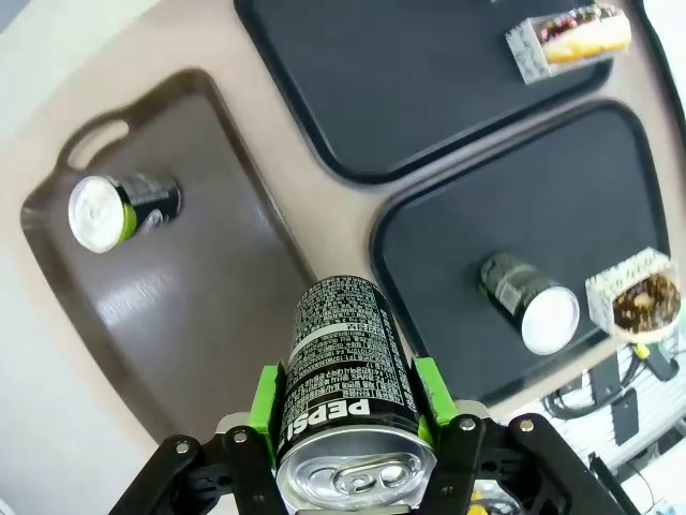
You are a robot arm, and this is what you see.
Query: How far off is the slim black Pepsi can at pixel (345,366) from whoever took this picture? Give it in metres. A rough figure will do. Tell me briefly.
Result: It's 0.12 m away.
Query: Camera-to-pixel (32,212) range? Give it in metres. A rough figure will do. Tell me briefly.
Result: Pixel (32,212) sits about 0.33 m away.
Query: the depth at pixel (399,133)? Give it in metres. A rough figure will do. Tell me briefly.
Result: Maybe 0.33 m.
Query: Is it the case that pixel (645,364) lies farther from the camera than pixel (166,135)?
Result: yes
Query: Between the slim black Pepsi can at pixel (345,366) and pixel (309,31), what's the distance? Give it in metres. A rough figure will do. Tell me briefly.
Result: Best guess: 0.31 m.
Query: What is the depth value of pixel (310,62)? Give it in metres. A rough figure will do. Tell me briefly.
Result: Around 0.31 m.
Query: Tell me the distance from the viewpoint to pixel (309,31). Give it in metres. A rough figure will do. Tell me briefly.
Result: Estimated at 0.30 m.
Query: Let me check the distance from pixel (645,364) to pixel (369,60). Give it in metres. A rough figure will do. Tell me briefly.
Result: That's roughly 0.76 m.
